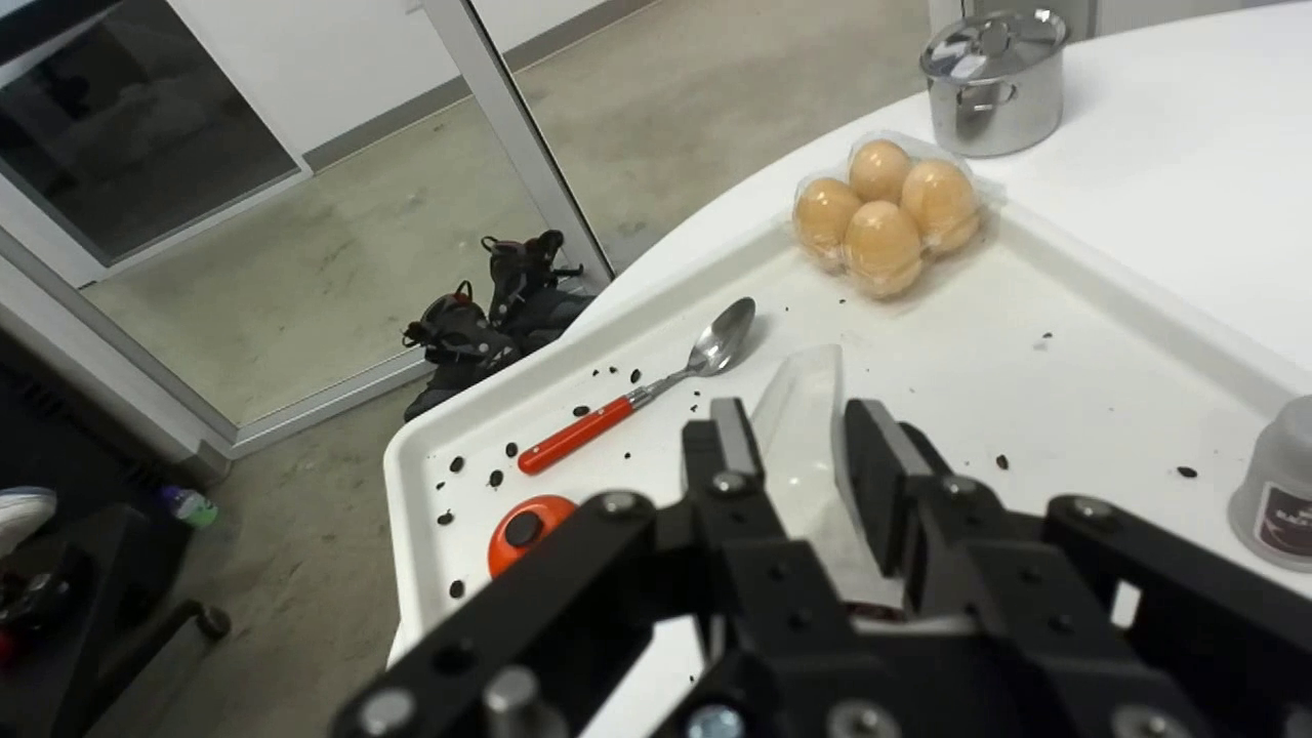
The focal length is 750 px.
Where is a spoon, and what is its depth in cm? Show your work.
Pixel: (722, 339)
Opposite edges: (537, 473), (753, 319)
Span in pixels = √((753 - 537)² + (473 - 319)²) = 265 px
Real span ≈ 17.6 cm
Depth = focal length × real span / span in pixels = 750 × 17.6 / 265 = 49.8 cm
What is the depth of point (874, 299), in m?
0.499
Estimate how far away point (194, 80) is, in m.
3.070
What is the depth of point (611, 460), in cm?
49.4
